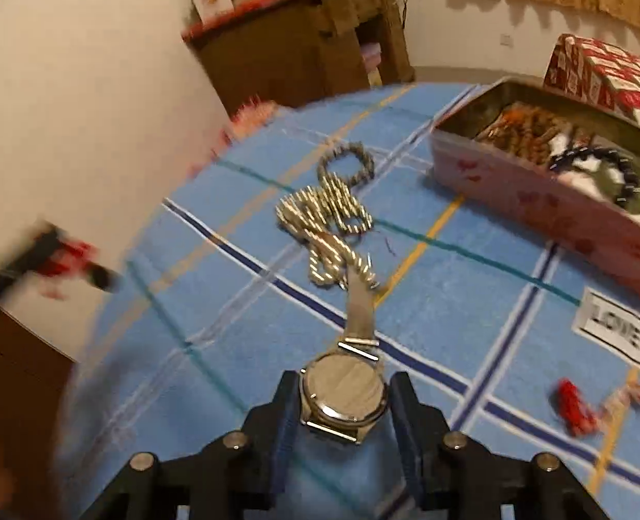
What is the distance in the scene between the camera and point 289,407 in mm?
93

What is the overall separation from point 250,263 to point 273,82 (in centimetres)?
117.5

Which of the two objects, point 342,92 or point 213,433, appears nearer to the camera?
point 213,433

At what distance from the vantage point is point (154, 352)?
0.678 feet

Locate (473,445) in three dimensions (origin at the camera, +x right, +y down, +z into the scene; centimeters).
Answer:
(4.0, 4.8, 6.5)

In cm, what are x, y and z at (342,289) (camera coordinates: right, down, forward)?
(1.4, 1.8, 19.8)

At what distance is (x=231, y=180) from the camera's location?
32.7 centimetres

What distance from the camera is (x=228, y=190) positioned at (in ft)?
1.04

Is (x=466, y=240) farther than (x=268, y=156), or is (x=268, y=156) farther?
(x=268, y=156)

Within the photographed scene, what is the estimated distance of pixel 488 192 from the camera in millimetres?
199

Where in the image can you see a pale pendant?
[610, 402]

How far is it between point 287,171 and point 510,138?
209mm

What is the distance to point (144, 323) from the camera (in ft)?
0.75

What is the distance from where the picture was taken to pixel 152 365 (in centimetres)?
19.9

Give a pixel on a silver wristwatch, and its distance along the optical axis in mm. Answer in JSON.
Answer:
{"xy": [346, 392], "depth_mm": 118}

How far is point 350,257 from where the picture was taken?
0.682ft

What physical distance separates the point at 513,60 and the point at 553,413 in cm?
224.9

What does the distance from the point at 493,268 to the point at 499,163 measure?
69mm

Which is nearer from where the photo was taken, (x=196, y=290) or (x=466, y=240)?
(x=466, y=240)
